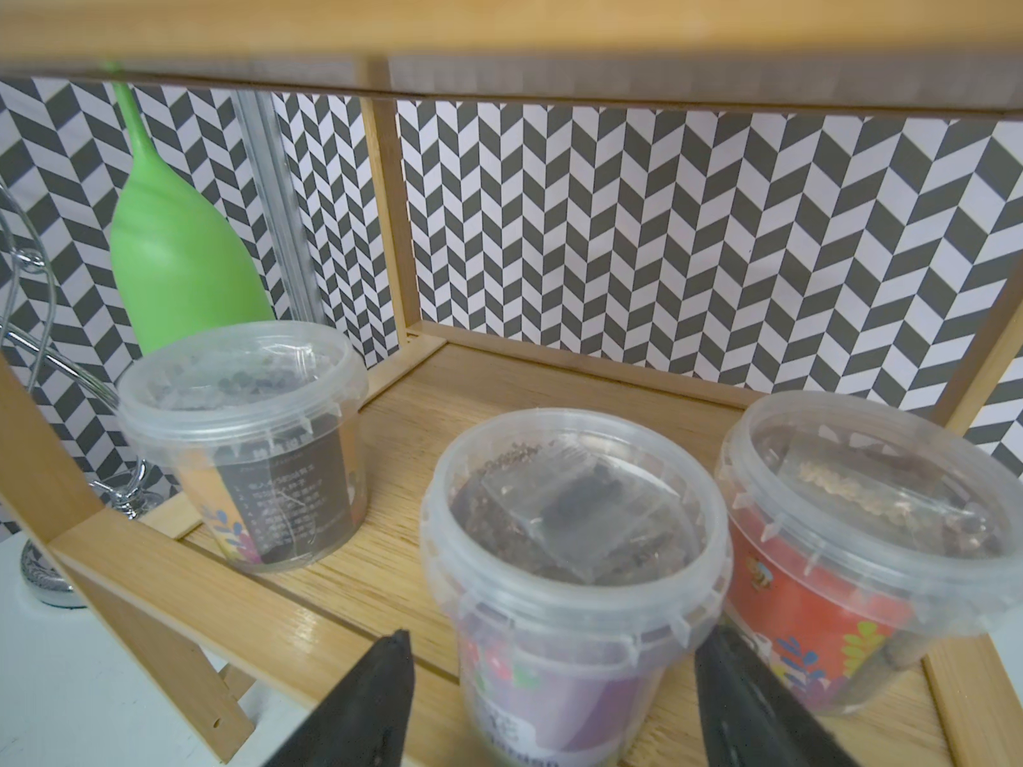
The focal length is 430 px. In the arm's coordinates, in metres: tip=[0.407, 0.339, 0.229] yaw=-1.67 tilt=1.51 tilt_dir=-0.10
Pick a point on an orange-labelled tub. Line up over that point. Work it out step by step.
Orange-labelled tub: pixel (253, 452)
Where the gripper would land: (529, 740)
Gap right in the picture ≈ -0.082 m
Gap up in the picture ≈ 0.043 m
Picture right, in the arm's axes = (cos(yaw), sin(yaw)) = (cos(-1.67), sin(-1.67)) = (-0.099, -0.995)
Picture up, in the arm's axes = (-sin(yaw), cos(yaw)) = (0.995, -0.099)
Move = gap right * picture right + gap up * picture up = -0.082 * (-0.099, -0.995) + 0.043 * (0.995, -0.099) = (0.051, 0.077) m
Target = tip + move = (0.407, 0.339) + (0.051, 0.077) = (0.458, 0.416) m
Distance to move = sqrt(0.051^2 + 0.077^2) = 0.092 m
Lined up already (within 0.02 m)? 0.092 >= 0.02, so no
